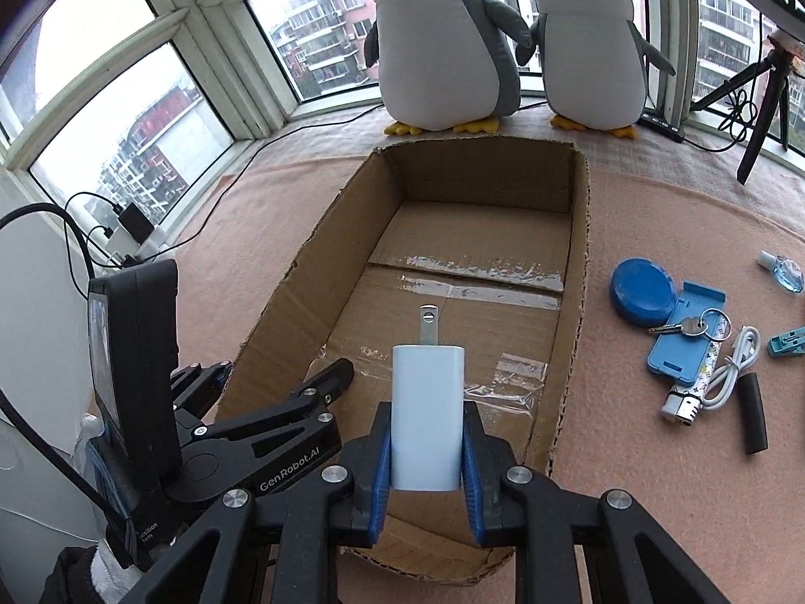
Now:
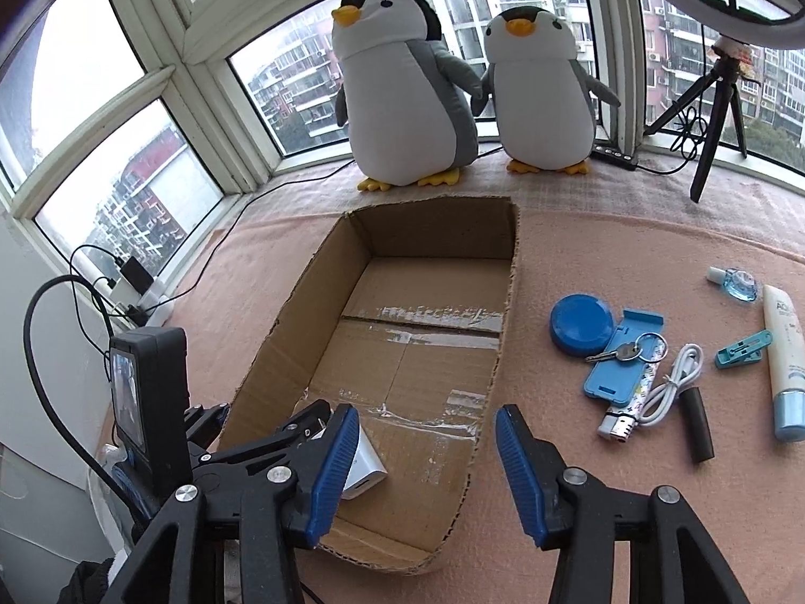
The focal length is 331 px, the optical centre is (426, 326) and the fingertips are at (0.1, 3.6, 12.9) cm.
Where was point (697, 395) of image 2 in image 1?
[755, 382]
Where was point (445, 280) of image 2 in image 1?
[491, 229]
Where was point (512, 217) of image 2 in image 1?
[573, 166]
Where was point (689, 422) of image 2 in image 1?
[745, 410]
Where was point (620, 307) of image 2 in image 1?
[679, 278]
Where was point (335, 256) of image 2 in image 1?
[363, 195]
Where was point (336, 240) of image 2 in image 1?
[366, 177]
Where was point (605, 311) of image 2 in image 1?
[667, 280]
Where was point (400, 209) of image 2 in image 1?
[443, 147]
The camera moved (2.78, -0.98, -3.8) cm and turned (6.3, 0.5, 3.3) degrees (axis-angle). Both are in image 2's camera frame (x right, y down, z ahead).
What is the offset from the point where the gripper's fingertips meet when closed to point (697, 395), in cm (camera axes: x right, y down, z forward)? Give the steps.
Match in image 1: (755, 382)
Lens distortion: too large to triangulate
Estimated depth ~ 16.3 cm
Right of the camera ~ 18.3 cm
Down from the camera ~ 4.7 cm
Offset = (right, down, depth) - fingertips = (18.3, 4.7, 16.3) - (0.1, 3.6, 12.9) = (18.2, 1.1, 3.4) cm
Between the fingers? no
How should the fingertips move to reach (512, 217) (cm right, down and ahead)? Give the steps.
Match in image 1: (573, 166)
Lens distortion: too large to triangulate
Estimated depth ~ 24.9 cm
Right of the camera ~ 6.9 cm
Down from the camera ~ -8.7 cm
Offset = (right, down, depth) - fingertips = (6.9, -8.7, 24.9) - (0.1, 3.6, 12.9) = (6.8, -12.3, 12.0) cm
Between the fingers? no
